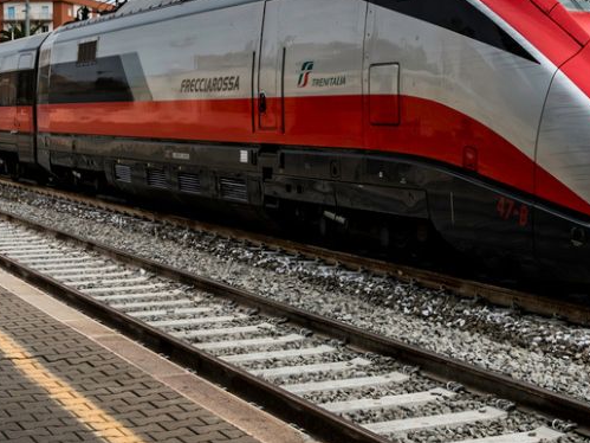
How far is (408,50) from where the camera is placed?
9.40 meters

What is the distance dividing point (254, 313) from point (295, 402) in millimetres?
3113

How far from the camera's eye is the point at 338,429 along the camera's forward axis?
5.24 meters

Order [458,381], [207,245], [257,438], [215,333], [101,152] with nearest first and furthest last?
[257,438], [458,381], [215,333], [207,245], [101,152]

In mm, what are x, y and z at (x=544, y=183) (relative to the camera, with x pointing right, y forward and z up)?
(1794, 8075, 278)

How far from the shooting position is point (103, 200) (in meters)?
18.3

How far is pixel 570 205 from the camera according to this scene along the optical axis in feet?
26.0

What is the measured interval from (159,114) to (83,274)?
4.22 meters

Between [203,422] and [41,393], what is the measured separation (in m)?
1.03

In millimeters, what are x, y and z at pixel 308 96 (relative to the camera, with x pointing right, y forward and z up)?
(125, 10981, 1241)

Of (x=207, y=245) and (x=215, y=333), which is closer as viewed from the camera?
(x=215, y=333)

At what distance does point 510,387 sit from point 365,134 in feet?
14.4

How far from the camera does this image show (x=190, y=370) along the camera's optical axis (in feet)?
22.7

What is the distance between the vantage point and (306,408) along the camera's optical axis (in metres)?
5.54

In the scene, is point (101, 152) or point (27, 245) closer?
point (27, 245)

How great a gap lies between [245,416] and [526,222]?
3446mm

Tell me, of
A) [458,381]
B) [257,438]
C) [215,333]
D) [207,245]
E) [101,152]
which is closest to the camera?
[257,438]

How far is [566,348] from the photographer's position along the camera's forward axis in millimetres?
7492

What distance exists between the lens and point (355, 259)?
10.9 metres

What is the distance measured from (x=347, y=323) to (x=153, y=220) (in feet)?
26.2

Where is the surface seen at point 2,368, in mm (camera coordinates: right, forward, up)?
(-1747, 6506, -881)

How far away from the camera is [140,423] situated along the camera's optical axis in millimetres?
5435

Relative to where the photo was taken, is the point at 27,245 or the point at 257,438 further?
the point at 27,245
